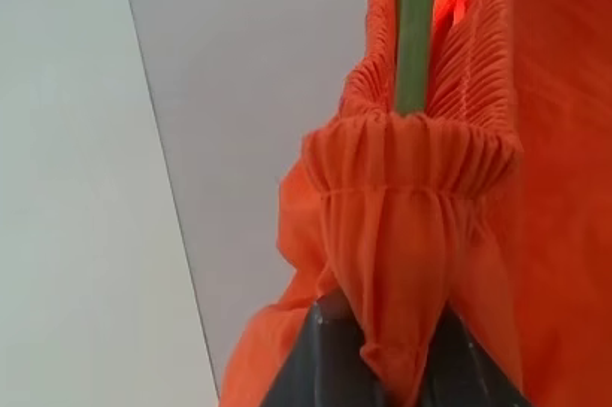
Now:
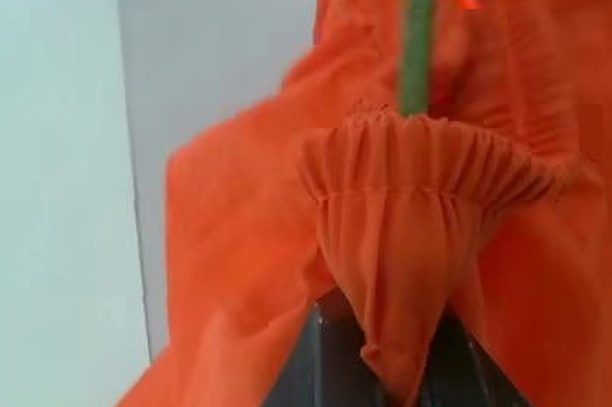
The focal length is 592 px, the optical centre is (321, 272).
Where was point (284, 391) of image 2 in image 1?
on the gripper
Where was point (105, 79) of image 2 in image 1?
[164, 219]
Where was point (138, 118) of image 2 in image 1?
[202, 256]
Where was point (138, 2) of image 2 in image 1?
[185, 145]
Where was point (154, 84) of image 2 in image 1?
[213, 223]
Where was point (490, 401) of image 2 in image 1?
on the gripper
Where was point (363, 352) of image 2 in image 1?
on the gripper
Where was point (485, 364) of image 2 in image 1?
on the gripper
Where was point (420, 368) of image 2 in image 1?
on the gripper
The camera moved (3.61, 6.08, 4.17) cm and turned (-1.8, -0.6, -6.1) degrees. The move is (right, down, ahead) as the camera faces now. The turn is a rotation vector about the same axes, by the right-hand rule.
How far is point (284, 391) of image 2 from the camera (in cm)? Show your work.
Same point in image 1: it moves with the camera, so can't triangulate
Depth by eye ≈ 6.7 cm
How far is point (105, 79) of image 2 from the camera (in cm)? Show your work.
Same point in image 1: (164, 219)
Lens distortion: small
With the camera's turn undone = (164, 219) rotated by (1.8, 0.6, 6.1) degrees = (178, 184)
Parallax in y = 184 - 79 = 105 px
Pixels from centre = 184 - 272 = -88 px
Depth = (focal length * move down - pixels from centre * move ahead) / parallax = (592 * 6.08 - (-88) * 4.17) / 105 = (3599.36 - (-366.96)) / 105 = 3966.32 / 105 = 37.8 cm
